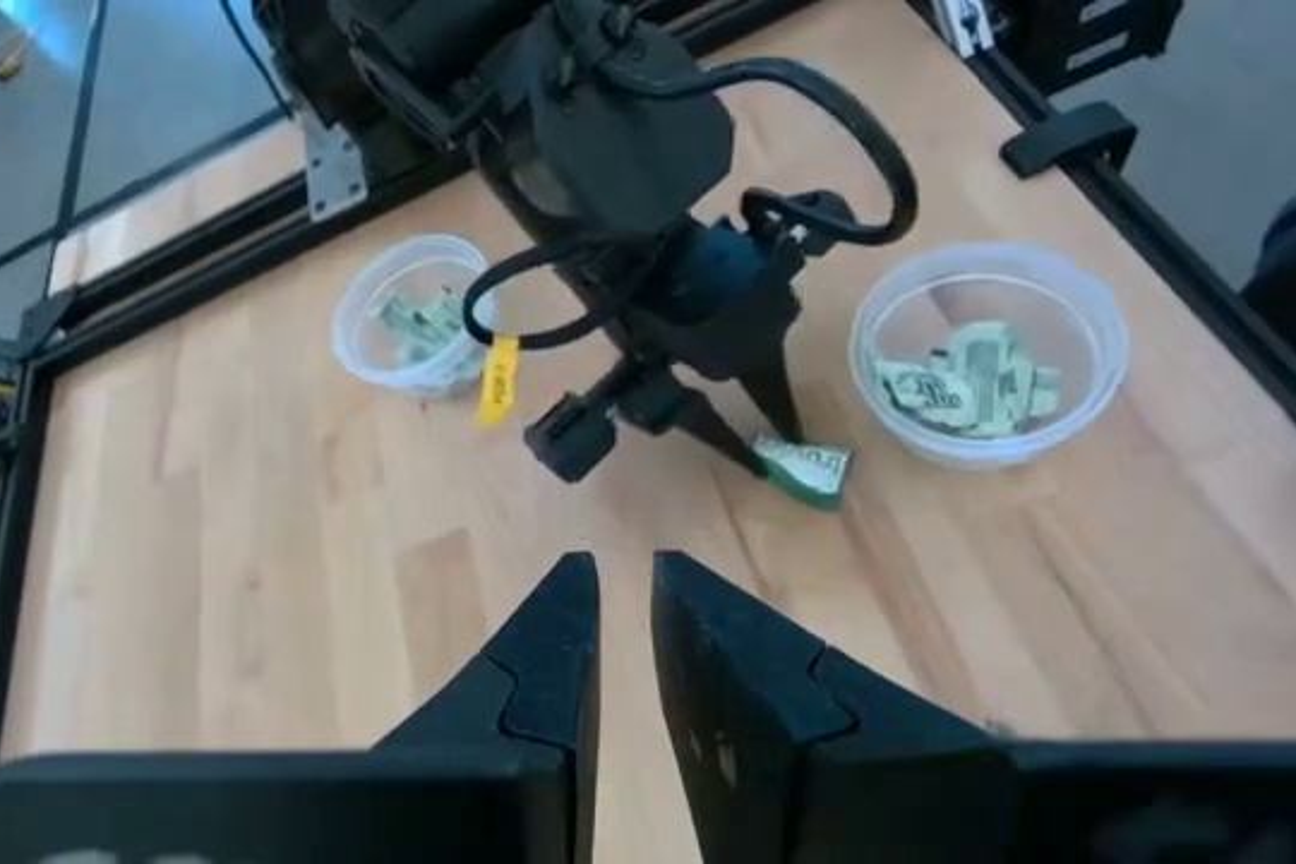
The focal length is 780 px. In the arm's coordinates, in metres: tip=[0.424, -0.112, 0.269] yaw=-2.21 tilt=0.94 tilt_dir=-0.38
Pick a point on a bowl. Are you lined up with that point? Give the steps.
Bowl: at (1035, 284)
Spot straight below the gripper: (783, 800)
Gap right in the image: about 0.147 m
Gap up in the image: about 0.201 m
Image right, in the arm's axes = (cos(yaw), sin(yaw)) = (cos(-2.21), sin(-2.21)) = (-0.597, -0.803)
Image up, in the arm's axes = (-sin(yaw), cos(yaw)) = (0.803, -0.597)
Move = gap right * image right + gap up * image up = 0.147 * (-0.597, -0.803) + 0.201 * (0.803, -0.597) = (0.074, -0.238) m
Target = tip + move = (0.424, -0.112) + (0.074, -0.238) = (0.498, -0.350) m
Length of the move = sqrt(0.074^2 + (-0.238)^2) = 0.249 m
Lined up (within 0.02 m)? 0.249 >= 0.02, so no
